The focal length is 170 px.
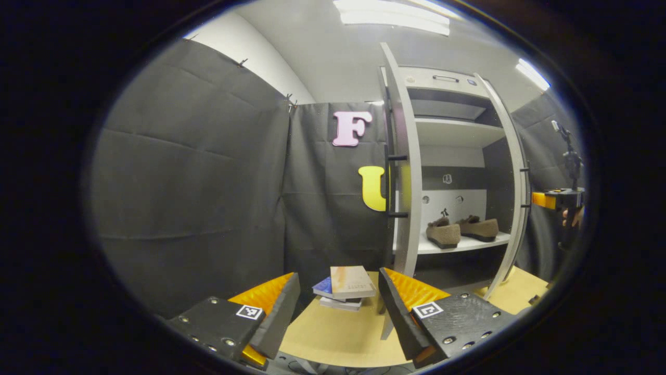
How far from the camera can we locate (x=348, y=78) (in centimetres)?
215.9

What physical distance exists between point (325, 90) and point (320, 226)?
2.791 meters

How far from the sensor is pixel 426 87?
0.437 metres

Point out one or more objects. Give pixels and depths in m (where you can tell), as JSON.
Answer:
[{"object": "grey shoe cabinet", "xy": [449, 130], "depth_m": 0.496}, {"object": "wooden table", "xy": [333, 338]}]

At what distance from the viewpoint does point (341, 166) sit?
105.7 centimetres

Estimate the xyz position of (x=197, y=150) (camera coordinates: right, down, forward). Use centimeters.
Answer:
(-57.7, -18.7, 51.3)

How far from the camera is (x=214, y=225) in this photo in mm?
584

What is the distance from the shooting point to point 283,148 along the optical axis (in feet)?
3.661

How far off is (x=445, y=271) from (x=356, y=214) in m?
0.625

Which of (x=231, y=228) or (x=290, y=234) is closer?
(x=231, y=228)

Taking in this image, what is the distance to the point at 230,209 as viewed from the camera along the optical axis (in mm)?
689

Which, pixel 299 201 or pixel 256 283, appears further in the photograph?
pixel 299 201

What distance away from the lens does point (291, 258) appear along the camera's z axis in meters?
1.026

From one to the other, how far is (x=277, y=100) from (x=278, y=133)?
32.2 centimetres

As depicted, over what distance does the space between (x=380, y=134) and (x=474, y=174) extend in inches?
26.53

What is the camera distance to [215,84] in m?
0.514

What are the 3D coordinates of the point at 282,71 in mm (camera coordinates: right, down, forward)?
(-710, -1886, 1687)

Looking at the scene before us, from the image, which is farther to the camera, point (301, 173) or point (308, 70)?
point (308, 70)
